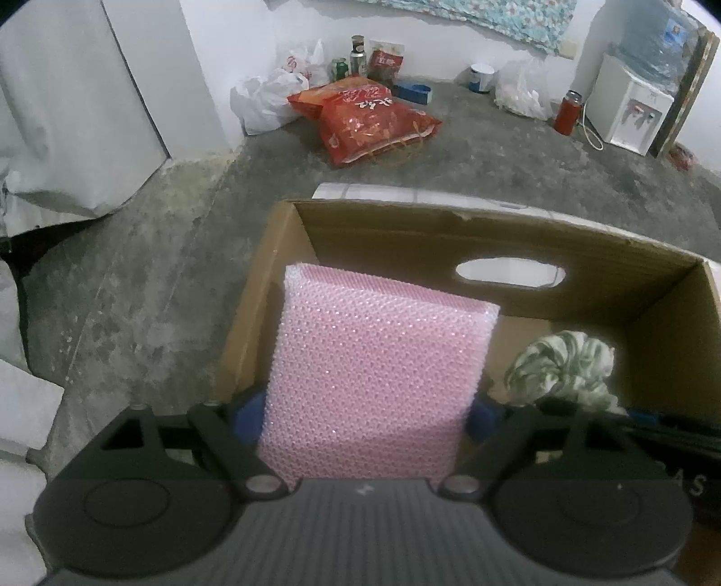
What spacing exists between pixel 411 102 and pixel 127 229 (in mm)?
1107

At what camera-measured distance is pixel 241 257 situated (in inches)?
31.83

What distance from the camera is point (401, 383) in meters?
0.109

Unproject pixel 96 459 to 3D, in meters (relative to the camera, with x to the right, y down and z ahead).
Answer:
(-0.065, 0.037, 0.056)

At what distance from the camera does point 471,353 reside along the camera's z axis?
108 millimetres

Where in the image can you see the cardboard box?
[451, 235]

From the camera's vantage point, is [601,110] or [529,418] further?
[601,110]

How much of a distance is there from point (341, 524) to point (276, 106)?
1208 millimetres

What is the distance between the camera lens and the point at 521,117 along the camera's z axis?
1.062m

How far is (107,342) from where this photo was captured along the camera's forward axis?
71.1cm

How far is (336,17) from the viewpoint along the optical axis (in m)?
0.960

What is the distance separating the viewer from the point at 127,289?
78.5cm

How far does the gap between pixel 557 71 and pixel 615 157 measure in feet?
1.439

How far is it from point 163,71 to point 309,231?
1007 mm

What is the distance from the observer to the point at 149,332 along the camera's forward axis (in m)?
0.722

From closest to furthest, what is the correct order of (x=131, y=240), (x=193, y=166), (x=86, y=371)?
(x=86, y=371) → (x=131, y=240) → (x=193, y=166)

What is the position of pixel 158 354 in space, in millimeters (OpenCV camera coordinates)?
(-491, 112, 694)

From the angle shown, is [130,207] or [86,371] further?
[130,207]
